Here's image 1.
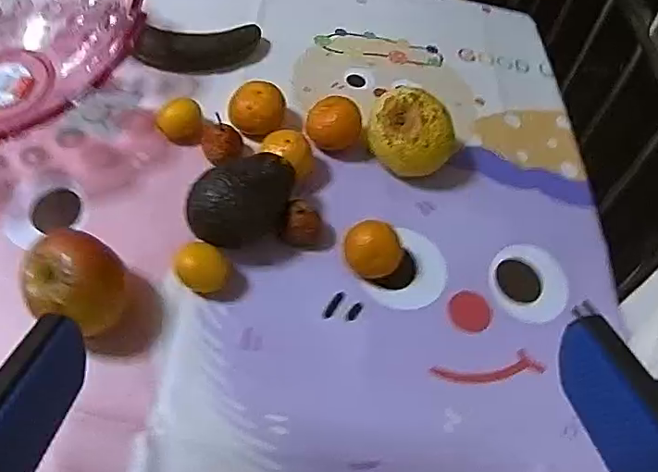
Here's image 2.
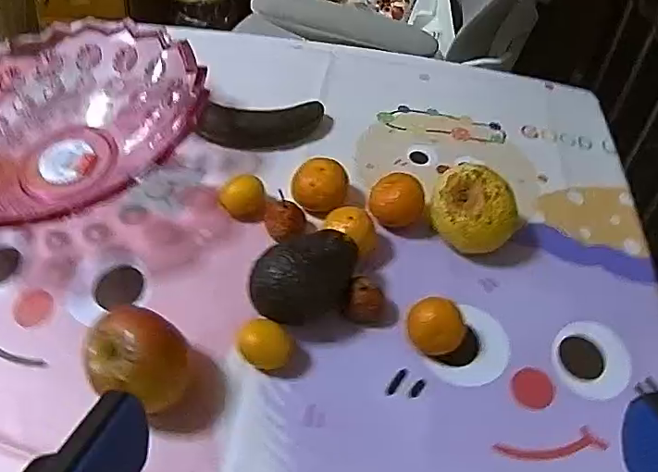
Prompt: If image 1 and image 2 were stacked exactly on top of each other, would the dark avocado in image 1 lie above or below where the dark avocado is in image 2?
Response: Above.

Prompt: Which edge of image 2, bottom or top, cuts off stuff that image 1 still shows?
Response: Bottom.

